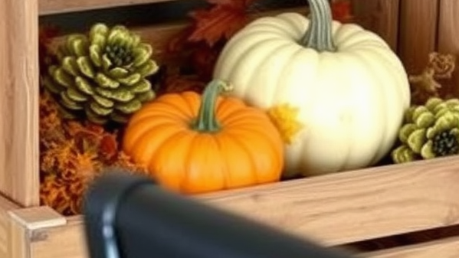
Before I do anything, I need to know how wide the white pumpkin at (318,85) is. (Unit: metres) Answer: 0.16 metres
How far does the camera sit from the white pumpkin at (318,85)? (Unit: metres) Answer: 2.34 metres
